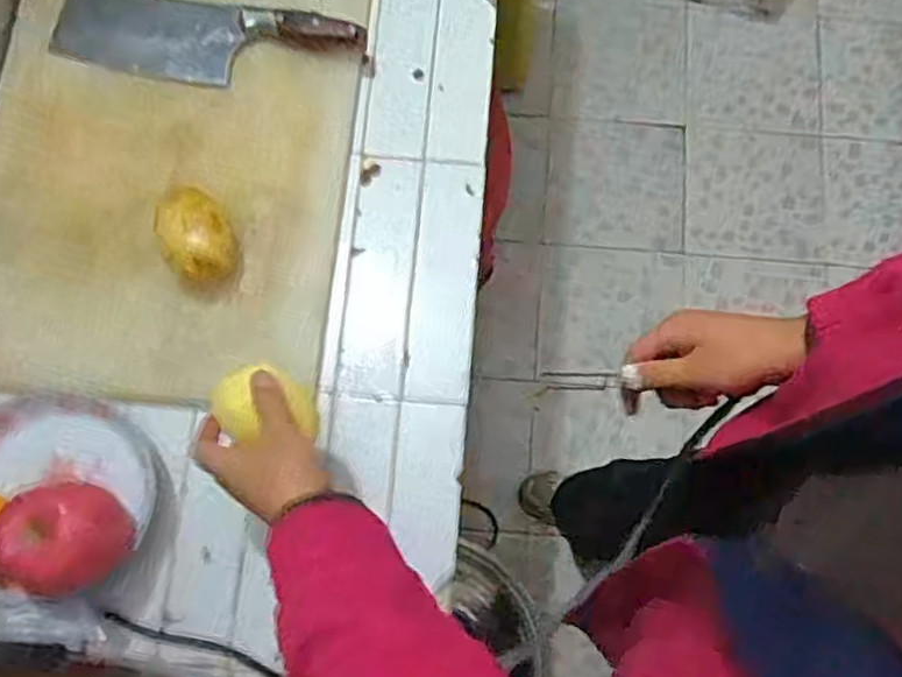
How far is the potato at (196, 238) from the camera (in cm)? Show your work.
Edges: (196, 188), (196, 288)
Real span ≈ 8.8 cm
Span in pixels = 288 - 188 = 100 px
Focal length ≈ 720 px
Depth = focal length × real span / span in pixels = 720 × 8.8 / 100 = 63.4 cm
